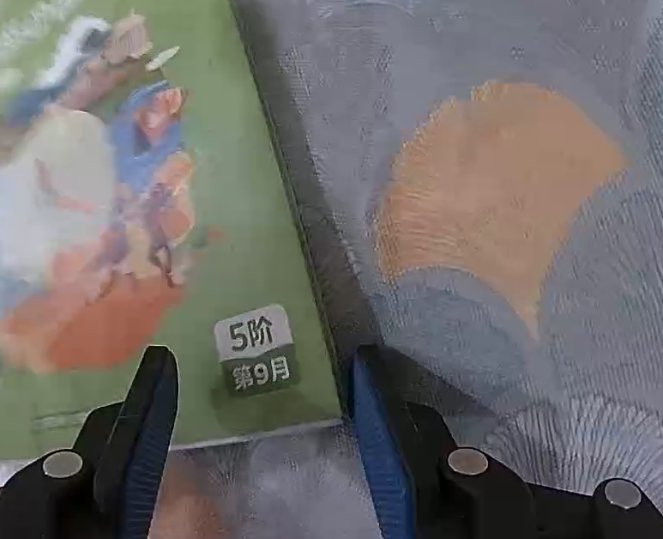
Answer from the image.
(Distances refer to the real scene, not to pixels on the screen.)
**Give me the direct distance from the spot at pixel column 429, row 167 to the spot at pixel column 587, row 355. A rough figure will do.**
Approx. 2 inches

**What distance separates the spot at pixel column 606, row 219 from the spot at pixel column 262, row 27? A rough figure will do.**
Approx. 4 inches

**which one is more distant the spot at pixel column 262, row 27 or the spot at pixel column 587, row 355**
The spot at pixel column 262, row 27

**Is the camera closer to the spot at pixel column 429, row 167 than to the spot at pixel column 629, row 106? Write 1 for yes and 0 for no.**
0

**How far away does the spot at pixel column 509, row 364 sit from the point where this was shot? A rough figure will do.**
Approx. 4 inches

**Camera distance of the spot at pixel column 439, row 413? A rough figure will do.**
Approx. 4 inches

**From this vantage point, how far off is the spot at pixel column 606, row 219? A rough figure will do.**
Approx. 3 inches

